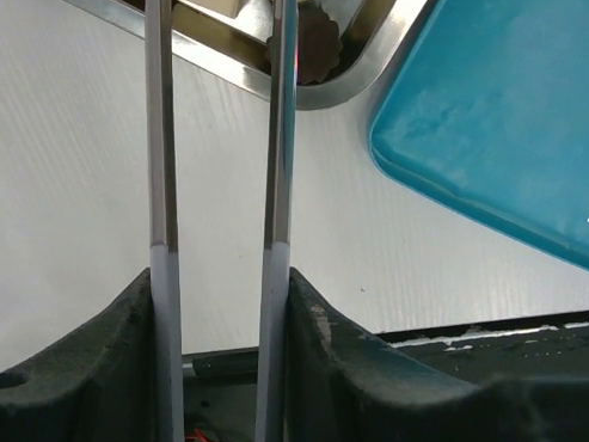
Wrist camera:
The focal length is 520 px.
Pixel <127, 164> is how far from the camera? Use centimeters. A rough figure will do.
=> Depth: 26 cm.
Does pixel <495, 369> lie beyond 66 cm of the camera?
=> no
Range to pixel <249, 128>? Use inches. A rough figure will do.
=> 10 in.
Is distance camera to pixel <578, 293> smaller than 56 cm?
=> yes
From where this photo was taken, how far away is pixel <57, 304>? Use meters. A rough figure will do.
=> Roughly 0.31 m.
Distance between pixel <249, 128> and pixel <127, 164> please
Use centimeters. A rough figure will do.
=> I'd say 7 cm.
